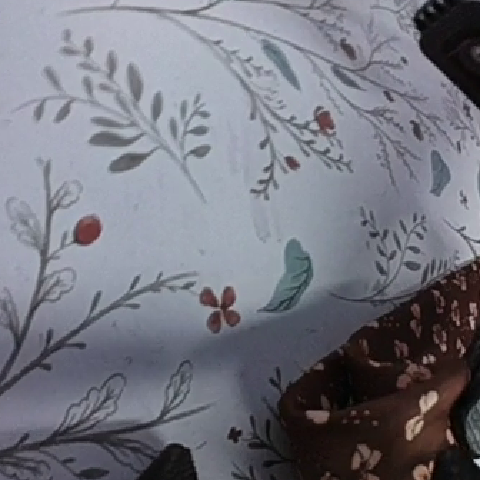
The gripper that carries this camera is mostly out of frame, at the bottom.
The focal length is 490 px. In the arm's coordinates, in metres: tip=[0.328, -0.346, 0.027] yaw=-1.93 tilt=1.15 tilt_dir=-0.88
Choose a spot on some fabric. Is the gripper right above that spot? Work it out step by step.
Fabric: at (365, 416)
Spot straight below the gripper: (241, 465)
Offset right in the image ~ 0.009 m
Offset up in the image ~ 0.011 m
Image right, in the arm's axes = (cos(yaw), sin(yaw)) = (cos(-1.93), sin(-1.93)) = (-0.352, -0.936)
Image up, in the arm's axes = (-sin(yaw), cos(yaw)) = (0.936, -0.352)
Move = offset right * image right + offset up * image up = 0.009 * (-0.352, -0.936) + 0.011 * (0.936, -0.352) = (0.007, -0.012) m
Goal = tip + move = (0.328, -0.346) + (0.007, -0.012) = (0.335, -0.358) m
Length of the move = sqrt(0.007**2 + (-0.012)**2) = 0.014 m
Lined up (within 0.02 m)? 0.014 < 0.02, so yes
